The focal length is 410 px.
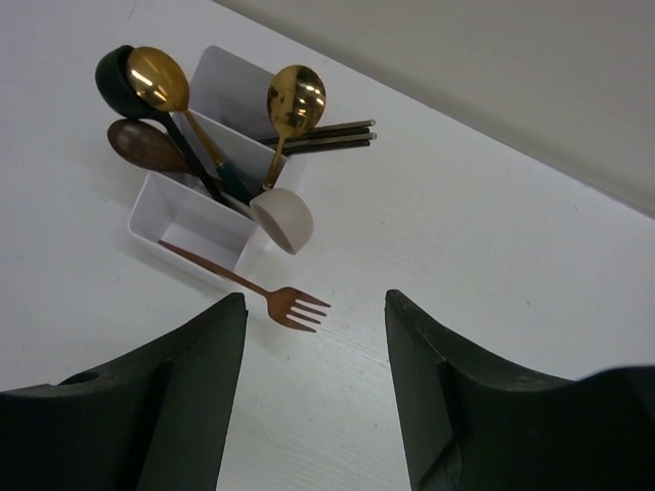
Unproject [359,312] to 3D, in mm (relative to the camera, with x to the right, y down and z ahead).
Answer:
(29, 62, 393)

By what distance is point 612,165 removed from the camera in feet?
1.502

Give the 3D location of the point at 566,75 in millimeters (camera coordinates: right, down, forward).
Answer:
(227, -166, 382)

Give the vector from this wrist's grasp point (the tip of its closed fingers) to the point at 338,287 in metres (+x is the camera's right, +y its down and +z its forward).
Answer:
(0.014, 0.019, 0.247)

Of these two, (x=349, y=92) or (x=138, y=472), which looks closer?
(x=138, y=472)

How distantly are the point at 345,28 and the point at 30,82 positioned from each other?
0.335 meters

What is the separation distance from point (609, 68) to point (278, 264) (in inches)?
13.84

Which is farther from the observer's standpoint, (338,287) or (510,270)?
(510,270)

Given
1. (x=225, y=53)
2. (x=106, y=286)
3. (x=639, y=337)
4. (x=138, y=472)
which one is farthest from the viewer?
(x=639, y=337)

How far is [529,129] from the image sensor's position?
0.460m

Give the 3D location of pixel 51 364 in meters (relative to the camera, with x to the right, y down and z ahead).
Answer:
(-0.238, 0.100, 0.343)

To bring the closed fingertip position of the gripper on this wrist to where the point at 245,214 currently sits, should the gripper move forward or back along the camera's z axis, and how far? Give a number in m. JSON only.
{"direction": "forward", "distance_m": 0.172}

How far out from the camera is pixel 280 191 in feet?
0.886

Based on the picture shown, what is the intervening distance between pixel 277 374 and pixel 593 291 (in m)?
0.347

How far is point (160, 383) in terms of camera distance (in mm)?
75

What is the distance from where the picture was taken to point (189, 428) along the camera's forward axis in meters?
0.089

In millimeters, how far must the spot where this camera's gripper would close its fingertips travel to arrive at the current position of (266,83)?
220

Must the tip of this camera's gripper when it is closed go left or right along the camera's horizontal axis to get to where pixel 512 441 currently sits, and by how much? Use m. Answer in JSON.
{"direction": "right", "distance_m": 0.029}

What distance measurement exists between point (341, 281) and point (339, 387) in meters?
0.099

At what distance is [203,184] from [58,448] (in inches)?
12.56

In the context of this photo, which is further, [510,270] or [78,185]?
[510,270]

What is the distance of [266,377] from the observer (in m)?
0.364

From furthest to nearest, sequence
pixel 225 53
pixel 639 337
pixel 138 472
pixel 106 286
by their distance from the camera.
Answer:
pixel 639 337 > pixel 106 286 > pixel 225 53 > pixel 138 472

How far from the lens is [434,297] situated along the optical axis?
40.8 cm

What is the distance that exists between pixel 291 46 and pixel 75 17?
23.8 cm

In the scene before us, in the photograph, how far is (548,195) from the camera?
1.512 feet

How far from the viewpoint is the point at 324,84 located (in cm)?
46.2
